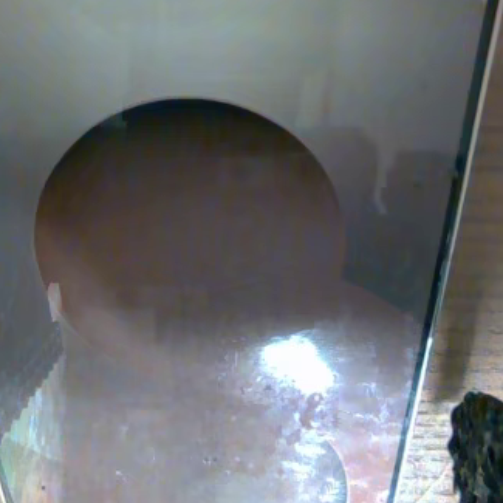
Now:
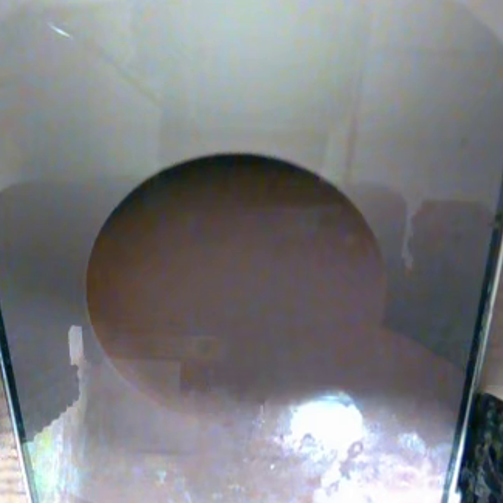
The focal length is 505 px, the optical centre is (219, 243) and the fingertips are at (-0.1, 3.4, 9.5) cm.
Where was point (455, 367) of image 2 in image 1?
[413, 319]
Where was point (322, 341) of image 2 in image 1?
[285, 291]
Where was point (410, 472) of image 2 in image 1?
[369, 420]
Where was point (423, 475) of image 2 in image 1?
[381, 422]
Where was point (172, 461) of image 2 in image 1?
[140, 415]
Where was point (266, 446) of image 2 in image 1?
[227, 398]
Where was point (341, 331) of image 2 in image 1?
[304, 282]
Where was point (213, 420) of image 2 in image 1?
[174, 375]
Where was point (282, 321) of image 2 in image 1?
[245, 272]
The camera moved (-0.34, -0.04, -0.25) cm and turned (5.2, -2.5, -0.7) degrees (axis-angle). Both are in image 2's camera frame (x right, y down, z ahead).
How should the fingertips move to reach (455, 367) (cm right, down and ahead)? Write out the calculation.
Same point in image 1: (413, 319)
Lens distortion: small
With the camera's turn undone = (413, 319) rotated by (-5.2, 2.5, 0.7) degrees = (441, 371)
Parallax in x = 441 - 455 = -14 px
Pixels from centre = 441 - 219 = 222 px
Depth = (focal length * move right - pixels from centre * move ahead) / parallax = (505 * (-0.34) - 222 * (-0.25)) / (-14) = (-171.7 - (-55.5)) / (-14) = -116.2 / (-14) = 8.3 cm
Right of the camera = (x - centre x) * depth / focal length = (455 - 219) * 8.3 / 505 = 3.9 cm
Down from the camera = (y - centre y) * depth / focal length = (367 - 243) * 8.3 / 505 = 2.0 cm
Offset = (right, down, depth) - fingertips = (3.9, 2.0, 8.3) - (-0.1, 3.4, 9.5) = (4.0, -1.4, -1.2) cm
Between the fingers? maybe
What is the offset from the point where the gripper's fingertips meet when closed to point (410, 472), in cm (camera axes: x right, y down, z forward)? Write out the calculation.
Same point in image 1: (369, 420)
Lens distortion: small, but the parallax is too slight for a reliable depth
Depth by eye ~ 8.8 cm
Right of the camera = (x - centre x) * depth / focal length = (410 - 219) * 8.8 / 505 = 3.3 cm
Down from the camera = (y - centre y) * depth / focal length = (472 - 243) * 8.8 / 505 = 4.0 cm
Offset = (right, down, depth) - fingertips = (3.3, 4.0, 8.8) - (-0.1, 3.4, 9.5) = (3.4, 0.6, -0.7) cm
Between the fingers? maybe
